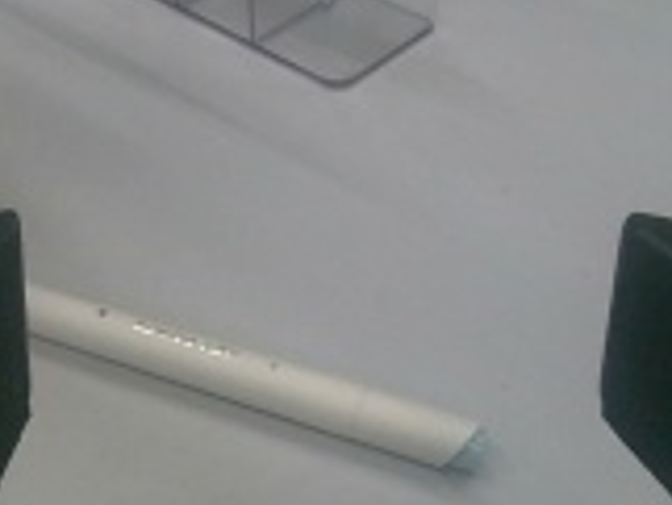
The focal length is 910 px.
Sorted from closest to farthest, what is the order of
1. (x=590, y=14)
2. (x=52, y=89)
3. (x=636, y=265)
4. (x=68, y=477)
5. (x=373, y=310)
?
(x=636, y=265) → (x=68, y=477) → (x=373, y=310) → (x=52, y=89) → (x=590, y=14)

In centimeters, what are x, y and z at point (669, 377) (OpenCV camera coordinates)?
(3.1, 1.2, 9.1)

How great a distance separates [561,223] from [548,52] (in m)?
0.092

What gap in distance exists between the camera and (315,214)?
275mm

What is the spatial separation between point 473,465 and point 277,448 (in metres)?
0.045

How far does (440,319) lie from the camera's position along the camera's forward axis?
248mm

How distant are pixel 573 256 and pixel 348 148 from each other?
7.9cm

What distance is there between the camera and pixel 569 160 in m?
0.297

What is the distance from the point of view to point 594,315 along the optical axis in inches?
9.90

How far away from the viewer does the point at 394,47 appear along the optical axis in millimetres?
330

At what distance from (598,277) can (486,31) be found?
128mm

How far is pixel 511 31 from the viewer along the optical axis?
35.0 centimetres

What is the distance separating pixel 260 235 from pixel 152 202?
3.7 centimetres

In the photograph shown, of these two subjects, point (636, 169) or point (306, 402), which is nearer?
point (306, 402)

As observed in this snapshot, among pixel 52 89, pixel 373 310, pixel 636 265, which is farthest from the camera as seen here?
pixel 52 89

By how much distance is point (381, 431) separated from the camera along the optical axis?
8.33 inches

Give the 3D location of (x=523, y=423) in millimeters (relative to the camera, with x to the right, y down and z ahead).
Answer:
(44, 41, 226)

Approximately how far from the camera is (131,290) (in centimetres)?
25.0

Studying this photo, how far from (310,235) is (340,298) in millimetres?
26

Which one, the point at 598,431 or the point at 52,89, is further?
the point at 52,89

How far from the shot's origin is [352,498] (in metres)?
0.209

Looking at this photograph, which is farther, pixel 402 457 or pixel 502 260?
pixel 502 260

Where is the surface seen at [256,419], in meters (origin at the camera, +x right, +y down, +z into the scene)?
(-0.020, 0.041, 0.223)
